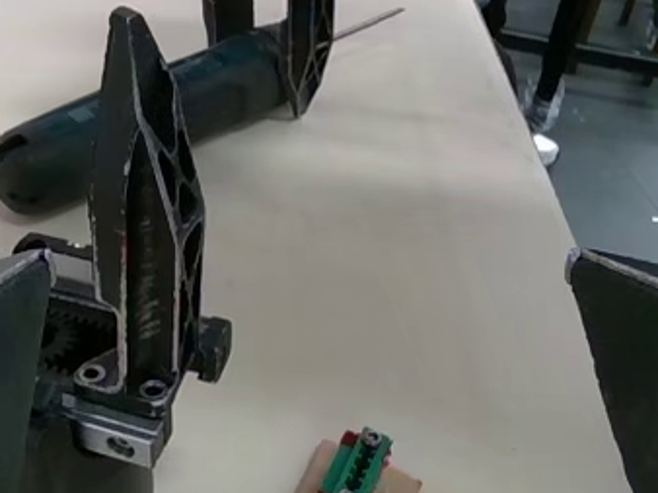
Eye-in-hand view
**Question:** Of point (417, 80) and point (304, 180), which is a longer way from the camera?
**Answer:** Point (417, 80) lies farther out.

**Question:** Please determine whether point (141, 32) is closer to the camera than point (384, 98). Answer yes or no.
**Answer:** yes

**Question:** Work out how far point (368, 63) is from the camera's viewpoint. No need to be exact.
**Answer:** Around 0.44 m.

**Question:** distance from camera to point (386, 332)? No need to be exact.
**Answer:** Approximately 0.27 m.

